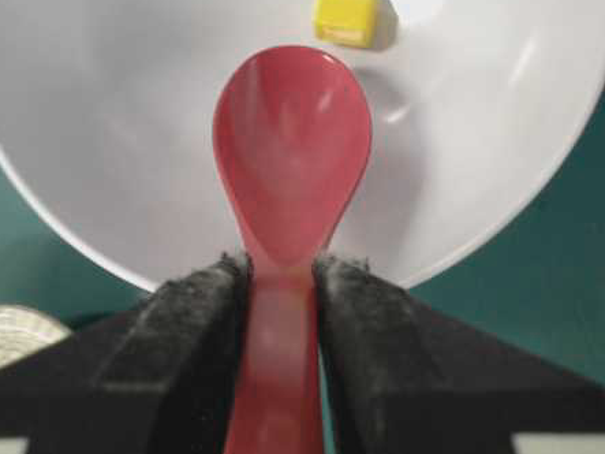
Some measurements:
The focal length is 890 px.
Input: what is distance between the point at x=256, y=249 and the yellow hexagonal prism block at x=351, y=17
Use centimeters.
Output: 10.0
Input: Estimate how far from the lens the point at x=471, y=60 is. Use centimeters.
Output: 22.9
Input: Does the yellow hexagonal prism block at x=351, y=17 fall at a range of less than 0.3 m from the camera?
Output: yes
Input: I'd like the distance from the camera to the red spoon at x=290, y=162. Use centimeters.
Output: 17.8
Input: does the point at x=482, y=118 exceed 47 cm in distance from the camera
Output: no
